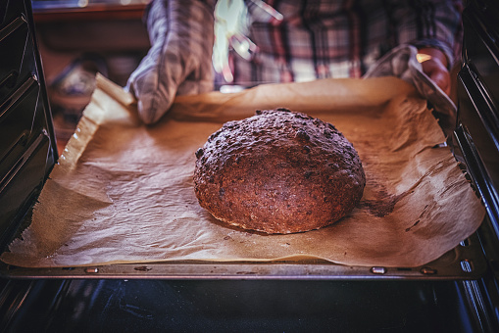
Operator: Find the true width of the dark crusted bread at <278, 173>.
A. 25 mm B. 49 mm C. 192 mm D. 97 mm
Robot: C
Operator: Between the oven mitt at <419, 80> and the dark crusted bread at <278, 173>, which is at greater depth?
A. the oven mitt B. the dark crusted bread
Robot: A
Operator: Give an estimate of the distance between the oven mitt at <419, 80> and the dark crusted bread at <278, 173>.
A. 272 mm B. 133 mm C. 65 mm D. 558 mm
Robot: A
